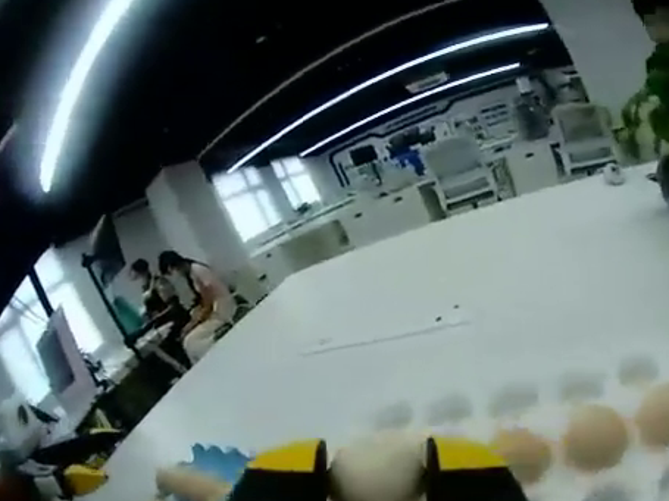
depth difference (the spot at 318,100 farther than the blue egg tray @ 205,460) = 434.8 centimeters.
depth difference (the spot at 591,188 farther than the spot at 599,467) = 51.0 centimeters.
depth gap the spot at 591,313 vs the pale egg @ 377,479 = 15.7 centimeters.
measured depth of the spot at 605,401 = 14.4 centimeters.
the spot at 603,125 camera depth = 160.1 centimeters.
